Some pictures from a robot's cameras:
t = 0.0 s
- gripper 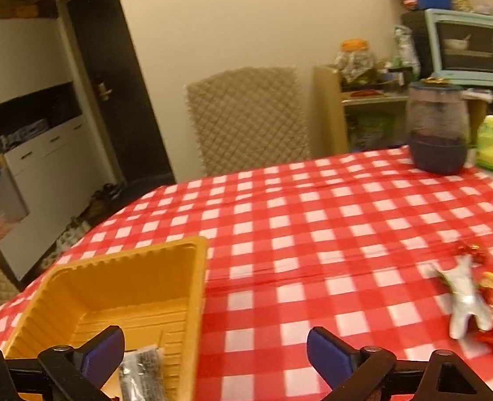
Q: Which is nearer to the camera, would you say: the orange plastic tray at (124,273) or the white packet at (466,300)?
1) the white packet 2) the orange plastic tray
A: 1
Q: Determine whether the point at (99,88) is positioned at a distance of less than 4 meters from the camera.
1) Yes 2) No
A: 1
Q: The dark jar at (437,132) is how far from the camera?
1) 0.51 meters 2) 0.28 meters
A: 1
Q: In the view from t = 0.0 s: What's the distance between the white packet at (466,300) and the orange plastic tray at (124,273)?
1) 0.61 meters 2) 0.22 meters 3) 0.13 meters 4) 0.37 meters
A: 4
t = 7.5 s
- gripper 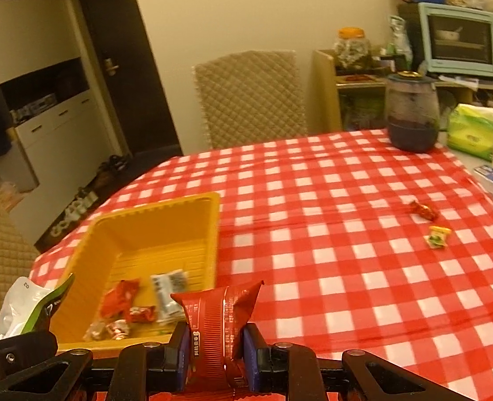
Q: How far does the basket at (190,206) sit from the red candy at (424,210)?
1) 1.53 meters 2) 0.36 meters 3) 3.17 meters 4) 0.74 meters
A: 2
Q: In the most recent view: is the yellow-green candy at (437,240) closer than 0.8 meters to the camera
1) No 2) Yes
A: 2
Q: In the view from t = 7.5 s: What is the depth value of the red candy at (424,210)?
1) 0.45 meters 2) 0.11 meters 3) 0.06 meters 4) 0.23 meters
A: 1
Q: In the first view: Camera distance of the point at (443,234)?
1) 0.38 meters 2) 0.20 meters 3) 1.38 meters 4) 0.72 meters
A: 1
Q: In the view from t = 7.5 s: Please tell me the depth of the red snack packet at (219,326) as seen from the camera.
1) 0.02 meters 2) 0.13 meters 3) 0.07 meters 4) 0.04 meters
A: 2
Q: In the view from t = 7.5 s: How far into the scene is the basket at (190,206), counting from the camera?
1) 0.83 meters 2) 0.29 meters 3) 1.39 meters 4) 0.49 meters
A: 4
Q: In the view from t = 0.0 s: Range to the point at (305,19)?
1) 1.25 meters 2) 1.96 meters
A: 1
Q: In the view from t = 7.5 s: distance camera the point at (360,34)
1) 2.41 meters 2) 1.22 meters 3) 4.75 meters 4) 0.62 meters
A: 2
